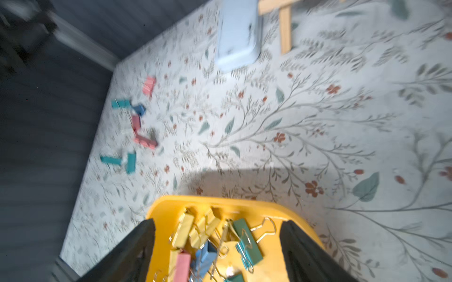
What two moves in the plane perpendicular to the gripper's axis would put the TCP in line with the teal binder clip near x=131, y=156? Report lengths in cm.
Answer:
left: 24.1 centimeters, down: 14.5 centimeters
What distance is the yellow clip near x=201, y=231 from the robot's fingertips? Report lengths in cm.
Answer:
approx. 16.6 centimeters
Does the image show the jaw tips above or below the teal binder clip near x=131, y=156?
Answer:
below
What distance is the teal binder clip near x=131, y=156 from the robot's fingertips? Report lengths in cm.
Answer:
approx. 41.0 centimeters
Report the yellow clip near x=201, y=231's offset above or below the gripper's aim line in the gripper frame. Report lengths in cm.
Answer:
down: 13.6 centimeters
